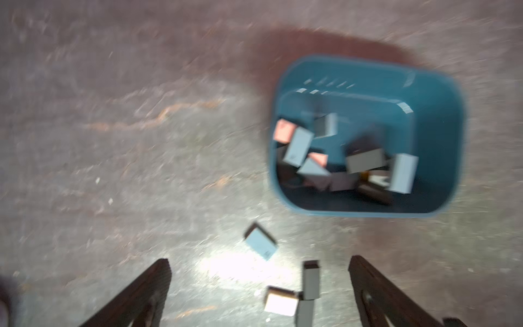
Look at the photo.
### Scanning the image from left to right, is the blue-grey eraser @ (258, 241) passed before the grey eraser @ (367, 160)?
yes

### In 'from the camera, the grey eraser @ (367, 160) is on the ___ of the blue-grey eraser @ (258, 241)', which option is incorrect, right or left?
left

